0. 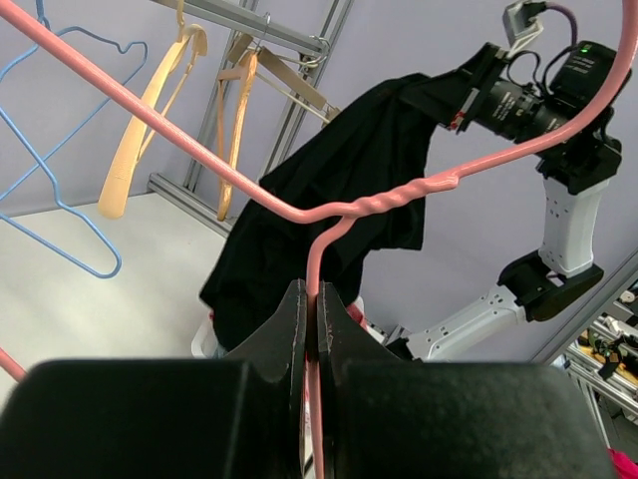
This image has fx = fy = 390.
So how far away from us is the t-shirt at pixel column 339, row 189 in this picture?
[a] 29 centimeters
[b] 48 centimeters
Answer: [b] 48 centimeters
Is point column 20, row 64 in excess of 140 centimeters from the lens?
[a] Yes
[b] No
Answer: [b] No
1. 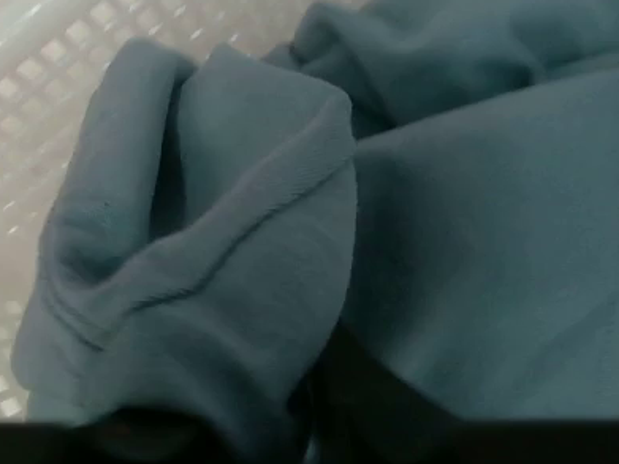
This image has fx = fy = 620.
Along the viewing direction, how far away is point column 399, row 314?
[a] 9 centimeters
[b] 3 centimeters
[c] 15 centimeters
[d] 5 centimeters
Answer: [c] 15 centimeters
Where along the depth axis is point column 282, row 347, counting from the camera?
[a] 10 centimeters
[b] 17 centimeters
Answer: [a] 10 centimeters
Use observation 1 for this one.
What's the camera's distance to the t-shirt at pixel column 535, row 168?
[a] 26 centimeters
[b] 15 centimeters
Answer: [b] 15 centimeters
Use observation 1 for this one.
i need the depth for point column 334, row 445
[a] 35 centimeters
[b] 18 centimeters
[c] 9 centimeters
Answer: [c] 9 centimeters
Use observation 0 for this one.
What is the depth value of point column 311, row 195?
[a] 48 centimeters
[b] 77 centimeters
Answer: [a] 48 centimeters
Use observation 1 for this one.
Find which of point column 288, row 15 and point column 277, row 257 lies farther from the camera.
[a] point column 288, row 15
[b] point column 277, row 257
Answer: [a] point column 288, row 15
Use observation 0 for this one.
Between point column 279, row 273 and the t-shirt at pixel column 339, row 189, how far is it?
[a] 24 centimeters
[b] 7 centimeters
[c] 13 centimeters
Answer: [c] 13 centimeters
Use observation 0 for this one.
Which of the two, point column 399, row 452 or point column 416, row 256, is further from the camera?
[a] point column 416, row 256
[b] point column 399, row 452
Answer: [a] point column 416, row 256
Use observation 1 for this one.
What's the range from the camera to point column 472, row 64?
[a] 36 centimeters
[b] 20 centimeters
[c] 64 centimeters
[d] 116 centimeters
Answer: [b] 20 centimeters
